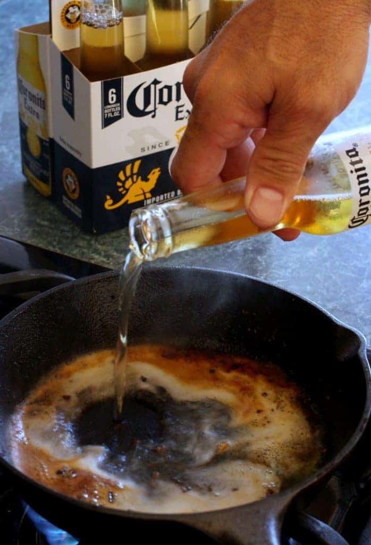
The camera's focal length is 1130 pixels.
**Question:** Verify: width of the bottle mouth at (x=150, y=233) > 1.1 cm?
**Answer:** Yes

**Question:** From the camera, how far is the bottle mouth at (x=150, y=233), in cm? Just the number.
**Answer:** 59.3

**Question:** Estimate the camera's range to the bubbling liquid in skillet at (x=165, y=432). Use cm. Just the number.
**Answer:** 66.3

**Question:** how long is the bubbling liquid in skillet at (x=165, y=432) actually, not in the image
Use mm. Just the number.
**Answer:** 181

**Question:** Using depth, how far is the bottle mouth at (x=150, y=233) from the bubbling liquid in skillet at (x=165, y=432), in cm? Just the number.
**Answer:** 13.4

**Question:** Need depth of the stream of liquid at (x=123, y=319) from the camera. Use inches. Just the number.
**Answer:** 25.2

